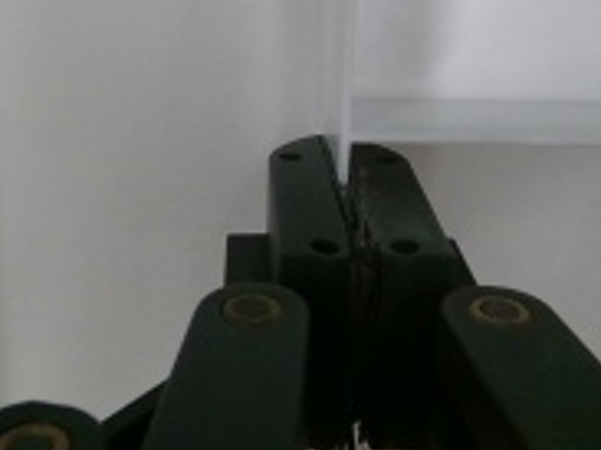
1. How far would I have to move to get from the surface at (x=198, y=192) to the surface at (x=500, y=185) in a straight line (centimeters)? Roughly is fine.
8
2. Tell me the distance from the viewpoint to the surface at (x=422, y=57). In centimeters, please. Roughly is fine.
18
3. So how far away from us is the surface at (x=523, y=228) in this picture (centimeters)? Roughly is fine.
19
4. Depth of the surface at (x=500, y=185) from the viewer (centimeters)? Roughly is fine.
19
